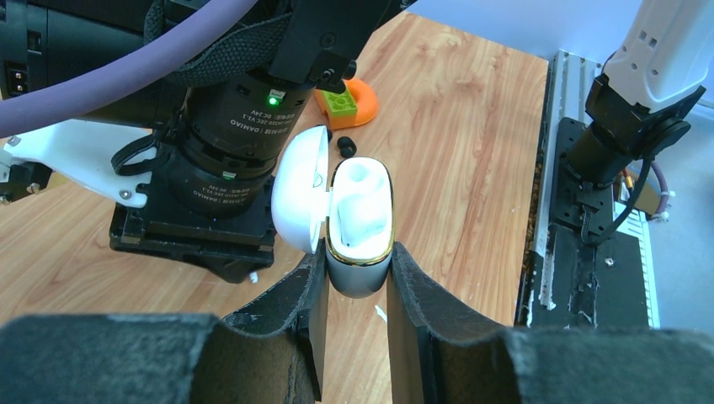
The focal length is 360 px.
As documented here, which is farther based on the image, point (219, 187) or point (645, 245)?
point (645, 245)

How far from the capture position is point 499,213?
0.409 m

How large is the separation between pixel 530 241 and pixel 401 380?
351mm

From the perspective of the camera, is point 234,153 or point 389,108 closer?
point 234,153

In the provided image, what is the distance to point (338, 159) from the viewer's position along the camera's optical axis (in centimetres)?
41.8

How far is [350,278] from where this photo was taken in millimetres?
115

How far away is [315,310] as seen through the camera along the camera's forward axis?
0.294 feet

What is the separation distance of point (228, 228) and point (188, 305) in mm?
120

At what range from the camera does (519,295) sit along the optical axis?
14.03 inches

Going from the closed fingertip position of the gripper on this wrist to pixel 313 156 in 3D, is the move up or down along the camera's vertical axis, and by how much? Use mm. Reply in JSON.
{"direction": "up", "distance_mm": 33}

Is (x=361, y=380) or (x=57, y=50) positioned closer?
(x=57, y=50)

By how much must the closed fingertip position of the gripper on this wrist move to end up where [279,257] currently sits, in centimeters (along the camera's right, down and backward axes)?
(-7.7, 3.1, -18.9)

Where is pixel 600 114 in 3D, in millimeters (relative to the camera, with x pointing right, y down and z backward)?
(255, -97, -387)

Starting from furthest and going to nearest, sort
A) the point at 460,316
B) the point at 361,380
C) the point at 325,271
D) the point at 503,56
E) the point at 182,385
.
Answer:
the point at 503,56 > the point at 361,380 > the point at 325,271 > the point at 460,316 > the point at 182,385

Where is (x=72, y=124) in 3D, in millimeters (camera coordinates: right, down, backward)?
(-160, -44, -198)

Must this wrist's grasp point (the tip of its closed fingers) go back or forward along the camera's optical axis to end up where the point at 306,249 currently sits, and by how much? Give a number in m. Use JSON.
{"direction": "back", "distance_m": 0.039}

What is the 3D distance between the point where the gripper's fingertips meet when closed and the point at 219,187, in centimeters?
9.9

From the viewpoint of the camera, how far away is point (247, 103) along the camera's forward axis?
164mm

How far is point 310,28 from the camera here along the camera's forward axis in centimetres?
13.0

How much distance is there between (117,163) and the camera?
201 millimetres

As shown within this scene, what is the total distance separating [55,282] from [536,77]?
671 mm

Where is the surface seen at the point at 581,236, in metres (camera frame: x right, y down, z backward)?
(0.242, 0.034, -0.401)

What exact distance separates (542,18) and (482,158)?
0.356 m

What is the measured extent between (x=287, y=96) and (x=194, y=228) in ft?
0.335

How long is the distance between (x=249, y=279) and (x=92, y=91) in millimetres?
240

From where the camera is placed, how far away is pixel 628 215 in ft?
1.427

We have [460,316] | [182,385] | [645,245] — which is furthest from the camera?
[645,245]
